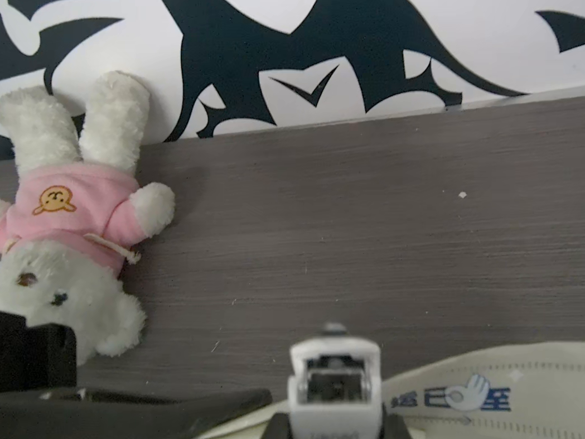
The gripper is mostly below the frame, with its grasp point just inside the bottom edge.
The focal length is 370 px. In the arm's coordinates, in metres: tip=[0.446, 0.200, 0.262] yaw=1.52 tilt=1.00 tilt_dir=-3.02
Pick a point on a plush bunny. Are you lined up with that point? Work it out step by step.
Plush bunny: pixel (82, 210)
Going straight down, the gripper lands at: (349, 432)
Gap right in the image ≈ -0.331 m
Gap up in the image ≈ 0.196 m
Image right, in the arm's axes = (cos(yaw), sin(yaw)) = (cos(1.52), sin(1.52)) = (0.051, 0.999)
Image up, in the arm's axes = (-sin(yaw), cos(yaw)) = (-0.999, 0.051)
Move = gap right × image right + gap up × image up = -0.331 × (0.051, 0.999) + 0.196 × (-0.999, 0.051) = (-0.213, -0.321) m
Goal = tip + move = (0.446, 0.200) + (-0.213, -0.321) = (0.233, -0.121) m
Length of the move = √((-0.213)² + (-0.321)²) = 0.385 m
Lined up (within 0.02 m)? 0.385 ≥ 0.02, so no
